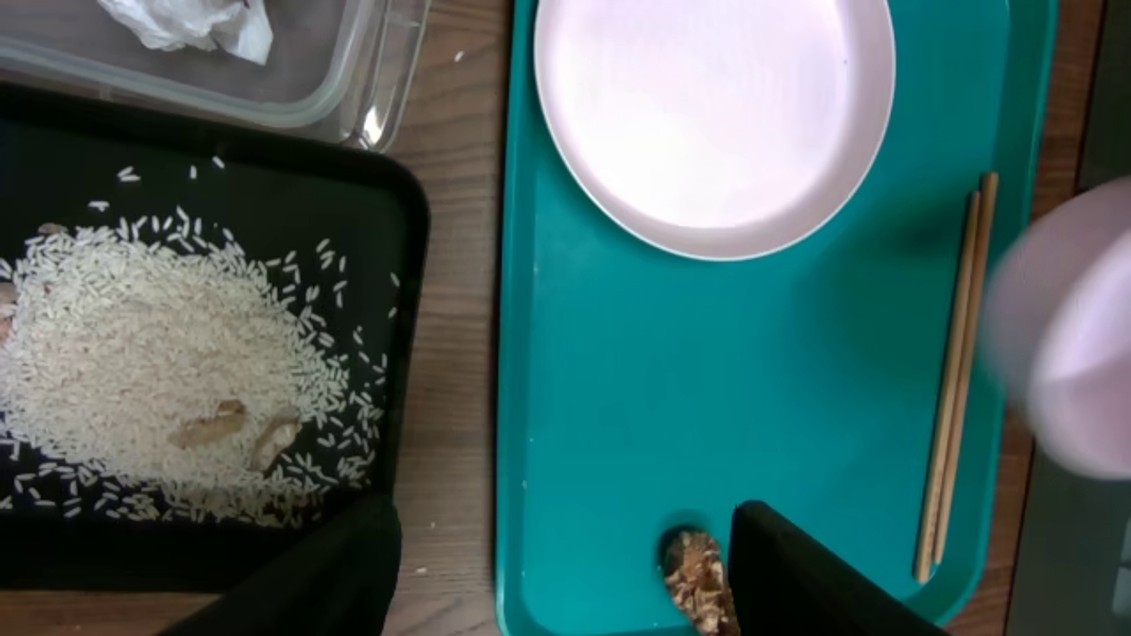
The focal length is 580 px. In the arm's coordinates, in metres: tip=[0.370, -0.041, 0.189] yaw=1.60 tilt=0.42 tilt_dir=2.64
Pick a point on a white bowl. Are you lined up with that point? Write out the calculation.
White bowl: at (716, 98)
Spot straight below the gripper: (475, 350)
Error right in the image ≈ 0.122 m
Error up in the image ≈ 0.129 m
Image right, in the arm's axes = (cos(yaw), sin(yaw)) = (cos(1.60), sin(1.60)) = (-0.029, 1.000)
Image up, in the arm's axes = (-sin(yaw), cos(yaw)) = (-1.000, -0.029)
Move = error right * image right + error up * image up = 0.122 * (-0.029, 1.000) + 0.129 * (-1.000, -0.029) = (-0.133, 0.118) m
Target = tip + move = (0.370, -0.041) + (-0.133, 0.118) = (0.237, 0.077) m
Length of the move = sqrt((-0.133)^2 + 0.118^2) = 0.178 m
Lined up (within 0.02 m)? 0.178 >= 0.02, so no
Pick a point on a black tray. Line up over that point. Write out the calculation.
Black tray: at (296, 193)
Spot straight below the gripper: (475, 350)
Error right in the image ≈ -0.080 m
Error up in the image ≈ 0.073 m
Image right, in the arm's axes = (cos(yaw), sin(yaw)) = (cos(1.60), sin(1.60)) = (-0.029, 1.000)
Image up, in the arm's axes = (-sin(yaw), cos(yaw)) = (-1.000, -0.029)
Move = error right * image right + error up * image up = -0.080 * (-0.029, 1.000) + 0.073 * (-1.000, -0.029) = (-0.071, -0.082) m
Target = tip + move = (0.370, -0.041) + (-0.071, -0.082) = (0.299, -0.123) m
Length of the move = sqrt((-0.071)^2 + (-0.082)^2) = 0.108 m
Lined up already (within 0.02 m)? 0.108 >= 0.02, so no
